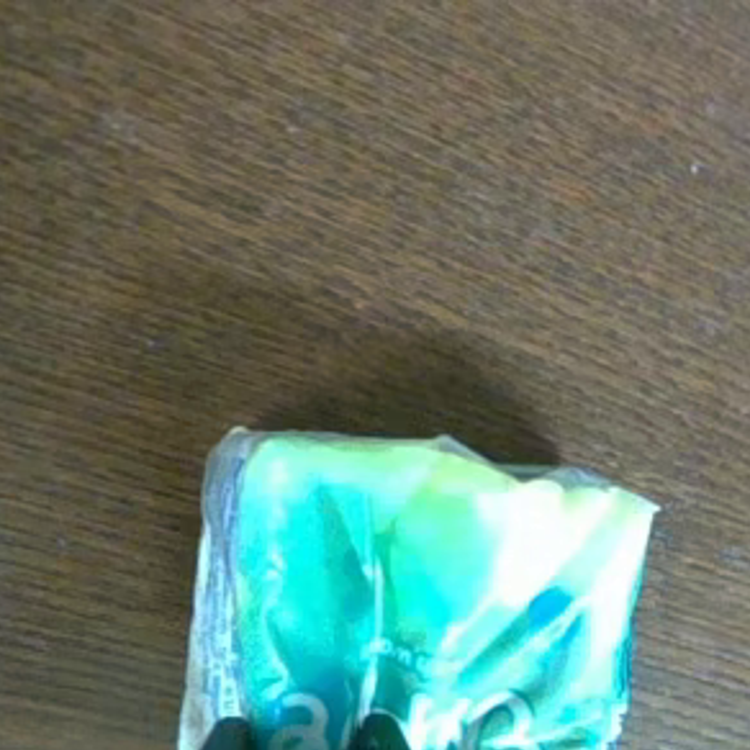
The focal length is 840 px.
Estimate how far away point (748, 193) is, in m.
0.126
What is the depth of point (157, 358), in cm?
11.1
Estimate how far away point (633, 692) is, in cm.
12.3
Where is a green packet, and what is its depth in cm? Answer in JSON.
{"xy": [419, 574], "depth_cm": 8.8}
